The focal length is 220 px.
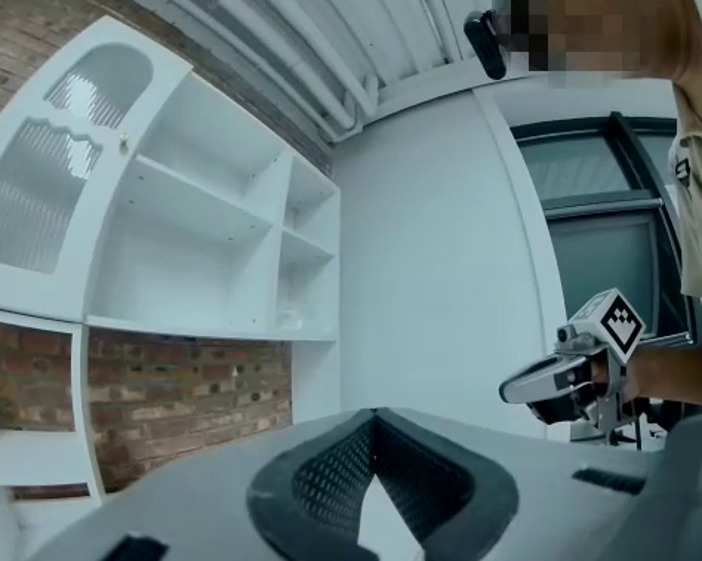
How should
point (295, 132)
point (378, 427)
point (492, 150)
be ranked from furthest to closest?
point (295, 132) → point (492, 150) → point (378, 427)

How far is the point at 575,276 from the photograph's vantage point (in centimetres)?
95.2

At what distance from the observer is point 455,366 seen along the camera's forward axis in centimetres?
84.9

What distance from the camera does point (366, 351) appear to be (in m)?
1.08

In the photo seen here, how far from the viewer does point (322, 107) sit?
1.18 meters

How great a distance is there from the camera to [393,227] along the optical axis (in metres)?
1.17

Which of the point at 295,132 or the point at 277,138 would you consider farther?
the point at 295,132

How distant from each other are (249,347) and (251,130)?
781 mm

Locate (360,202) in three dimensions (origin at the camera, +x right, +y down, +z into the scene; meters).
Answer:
(0.054, -0.475, 1.327)

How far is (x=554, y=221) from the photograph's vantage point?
3.545 feet

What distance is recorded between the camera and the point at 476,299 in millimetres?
872

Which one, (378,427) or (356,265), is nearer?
(378,427)

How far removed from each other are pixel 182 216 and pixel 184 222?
0.04 m

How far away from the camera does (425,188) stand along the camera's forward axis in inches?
44.09

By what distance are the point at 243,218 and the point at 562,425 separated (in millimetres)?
1341

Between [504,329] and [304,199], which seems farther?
[304,199]

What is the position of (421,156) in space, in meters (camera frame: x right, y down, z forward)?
(0.392, -0.727, 1.182)

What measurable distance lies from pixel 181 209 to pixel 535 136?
2096mm

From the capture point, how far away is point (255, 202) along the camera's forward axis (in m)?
0.75

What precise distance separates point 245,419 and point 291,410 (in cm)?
24.7

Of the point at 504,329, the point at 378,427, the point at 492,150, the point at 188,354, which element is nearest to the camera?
the point at 378,427

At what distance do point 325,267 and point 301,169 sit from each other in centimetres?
39.5

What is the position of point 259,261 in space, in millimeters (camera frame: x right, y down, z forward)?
(-267, -59, 642)
